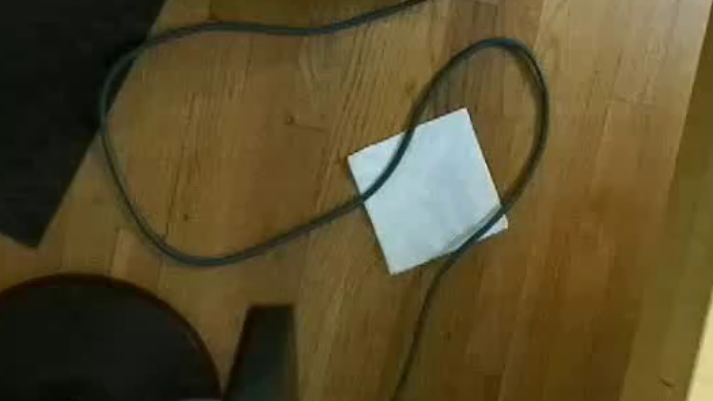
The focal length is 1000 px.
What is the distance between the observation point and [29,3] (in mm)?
1101

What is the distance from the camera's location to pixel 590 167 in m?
1.199

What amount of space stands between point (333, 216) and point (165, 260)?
20.1cm

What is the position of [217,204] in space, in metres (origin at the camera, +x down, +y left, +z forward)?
(0.005, 0.159, 1.151)

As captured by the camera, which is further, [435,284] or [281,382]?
[435,284]

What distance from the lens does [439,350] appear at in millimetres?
1205

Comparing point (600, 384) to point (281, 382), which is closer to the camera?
point (281, 382)

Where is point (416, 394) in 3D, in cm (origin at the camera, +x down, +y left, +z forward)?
(23.7, -7.3, 120.8)

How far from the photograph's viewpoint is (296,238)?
3.826 ft

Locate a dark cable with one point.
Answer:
(321, 30)

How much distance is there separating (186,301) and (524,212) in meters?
0.414

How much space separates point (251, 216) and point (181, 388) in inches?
8.52

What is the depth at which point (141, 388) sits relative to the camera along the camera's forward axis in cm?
116.2

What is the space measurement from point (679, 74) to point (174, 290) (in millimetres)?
657

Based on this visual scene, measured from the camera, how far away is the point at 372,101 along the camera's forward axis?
1.157 m

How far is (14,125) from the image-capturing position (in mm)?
1115

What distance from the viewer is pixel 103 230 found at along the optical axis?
114.5 cm

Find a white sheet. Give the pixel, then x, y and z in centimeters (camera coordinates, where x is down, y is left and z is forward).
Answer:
[447,182], at (-2.0, -10.7, 116.7)
